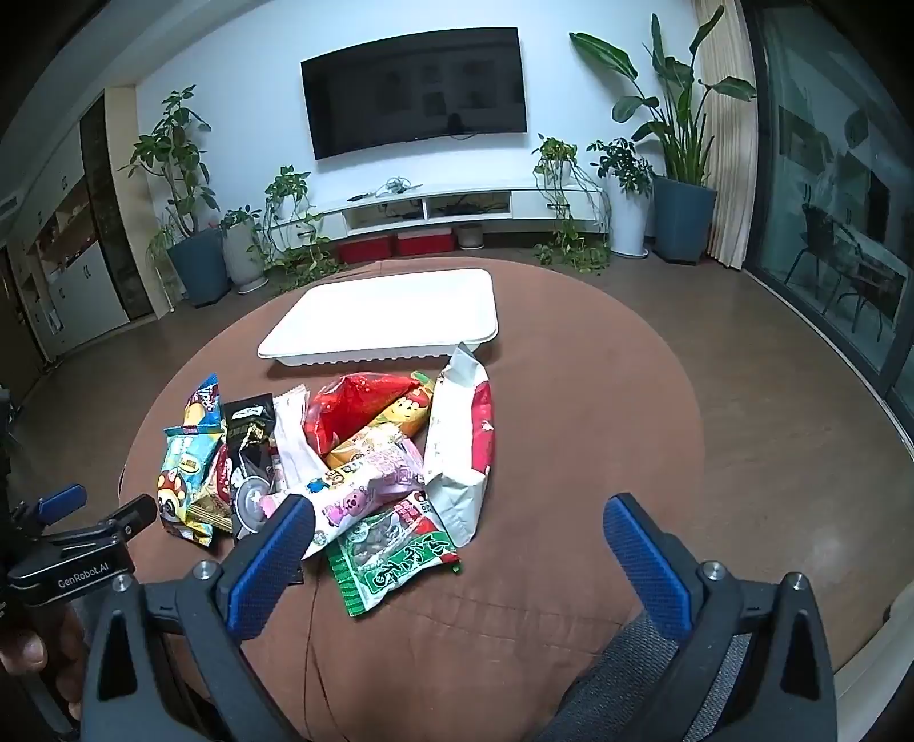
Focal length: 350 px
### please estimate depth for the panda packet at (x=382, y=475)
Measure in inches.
8.8 in.

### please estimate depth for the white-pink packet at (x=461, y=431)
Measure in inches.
10.6 in.

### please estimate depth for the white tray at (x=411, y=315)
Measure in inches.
18.2 in.

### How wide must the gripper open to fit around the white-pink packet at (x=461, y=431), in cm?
5.0 cm.

